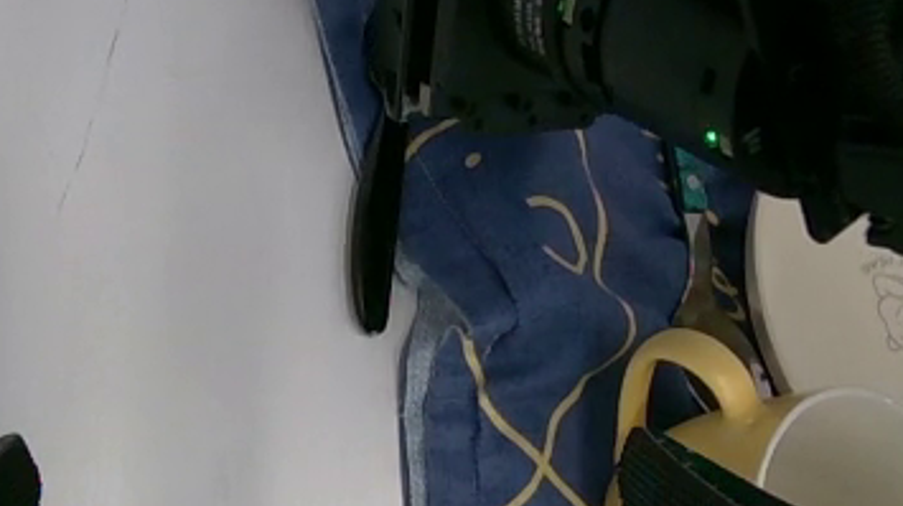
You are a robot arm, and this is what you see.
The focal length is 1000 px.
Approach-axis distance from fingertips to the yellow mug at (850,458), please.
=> 9.1 centimeters
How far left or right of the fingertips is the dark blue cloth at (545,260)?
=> Right 7.5 centimeters
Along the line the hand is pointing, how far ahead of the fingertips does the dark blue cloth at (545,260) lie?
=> 15.7 centimeters
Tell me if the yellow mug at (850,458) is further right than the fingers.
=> Yep
